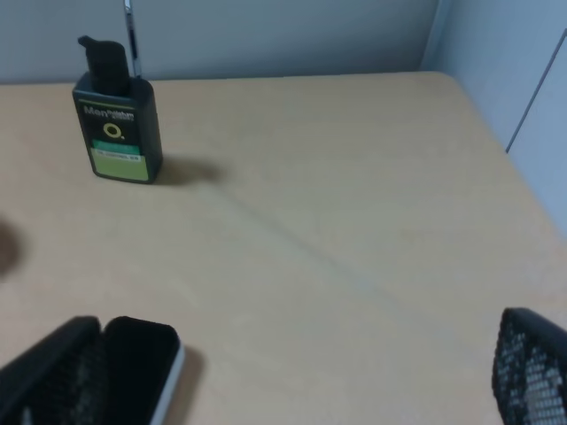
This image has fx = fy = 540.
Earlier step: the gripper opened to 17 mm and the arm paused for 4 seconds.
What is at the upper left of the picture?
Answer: A dark pump bottle with a green label
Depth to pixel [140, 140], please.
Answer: 498 millimeters
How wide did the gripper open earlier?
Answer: 17 mm
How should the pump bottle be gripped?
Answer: Grip it gently around its body, keeping it upright and not pressing the pump.
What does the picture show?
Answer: A pale tabletop seen from a gripper camera, with a dark pump bottle at the back left, a black object at the front left, and dark gripper fingers at the lower edges.
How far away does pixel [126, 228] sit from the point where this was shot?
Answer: 495 millimeters
